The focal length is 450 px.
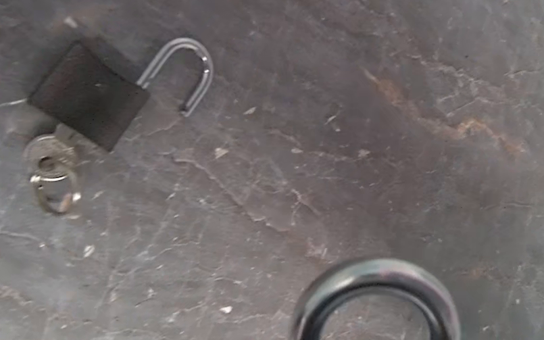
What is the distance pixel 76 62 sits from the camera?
0.620 feet

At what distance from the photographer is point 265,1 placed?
9.08 inches

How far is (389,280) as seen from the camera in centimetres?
7.5

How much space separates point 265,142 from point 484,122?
0.183 metres

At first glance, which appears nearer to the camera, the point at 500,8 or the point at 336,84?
the point at 336,84

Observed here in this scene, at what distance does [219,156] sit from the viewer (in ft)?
0.758

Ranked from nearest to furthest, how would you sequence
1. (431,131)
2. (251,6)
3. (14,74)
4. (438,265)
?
(14,74) → (251,6) → (431,131) → (438,265)

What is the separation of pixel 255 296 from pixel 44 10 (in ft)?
0.501

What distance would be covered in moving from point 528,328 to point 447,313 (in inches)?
15.58

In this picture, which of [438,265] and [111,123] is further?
[438,265]

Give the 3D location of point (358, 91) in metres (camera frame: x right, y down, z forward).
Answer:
(0.053, -0.043, 0.263)

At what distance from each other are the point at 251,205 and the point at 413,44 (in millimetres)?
141

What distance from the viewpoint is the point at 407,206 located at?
294mm

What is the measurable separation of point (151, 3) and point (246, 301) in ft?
0.468

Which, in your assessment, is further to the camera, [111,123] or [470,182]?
[470,182]

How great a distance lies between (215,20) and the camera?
0.221m

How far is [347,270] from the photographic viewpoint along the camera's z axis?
0.077 m

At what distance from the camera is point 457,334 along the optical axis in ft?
0.249

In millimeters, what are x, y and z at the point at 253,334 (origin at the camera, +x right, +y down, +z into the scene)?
(-8, 84, 253)

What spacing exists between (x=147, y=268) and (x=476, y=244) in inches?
9.58

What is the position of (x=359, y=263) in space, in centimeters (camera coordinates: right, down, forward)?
(1.6, 1.5, 7.7)

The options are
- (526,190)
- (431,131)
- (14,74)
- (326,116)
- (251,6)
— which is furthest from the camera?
(526,190)

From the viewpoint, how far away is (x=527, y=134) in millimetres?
348
